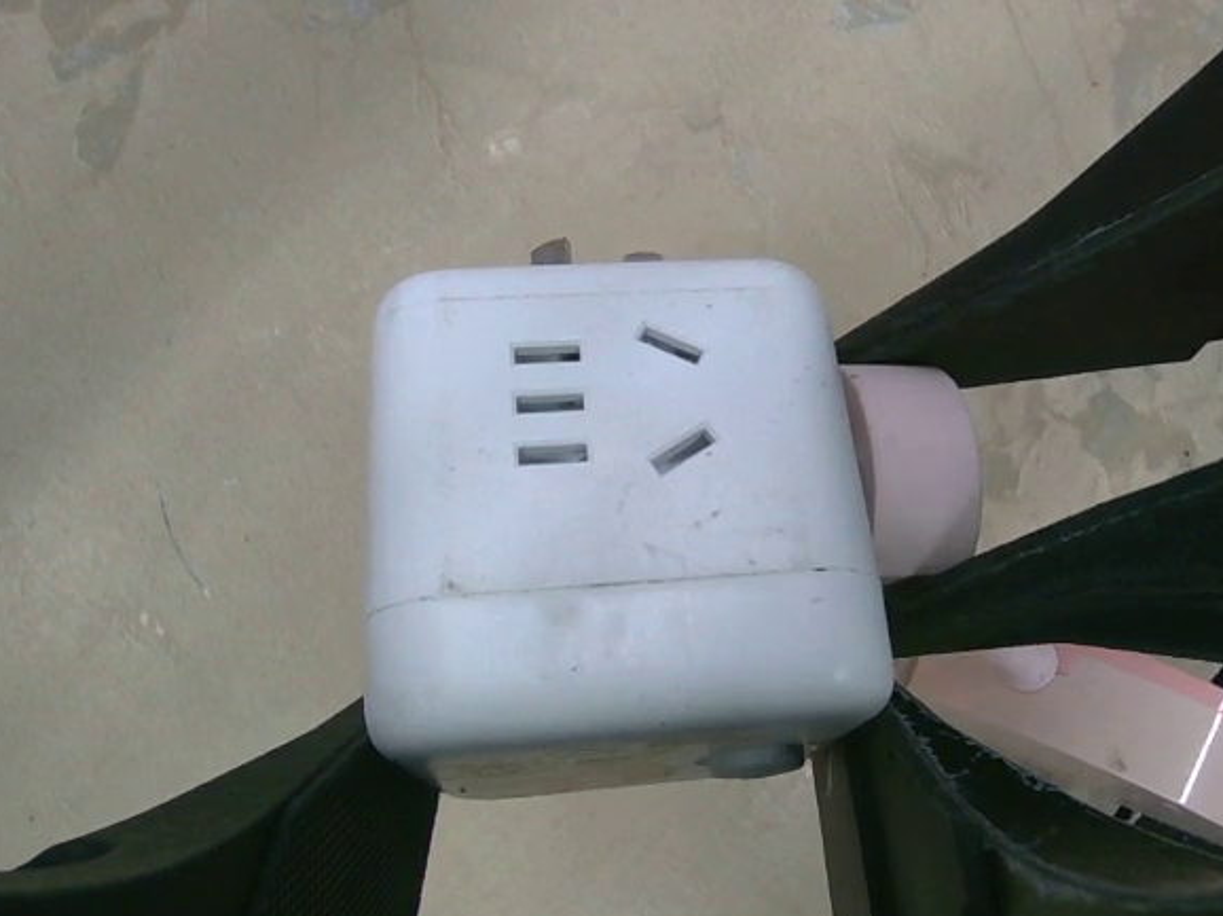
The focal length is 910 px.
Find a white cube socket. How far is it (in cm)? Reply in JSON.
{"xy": [627, 623], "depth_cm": 9.3}
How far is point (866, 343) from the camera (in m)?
0.128
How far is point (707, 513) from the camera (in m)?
0.098
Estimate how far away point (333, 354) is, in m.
0.264
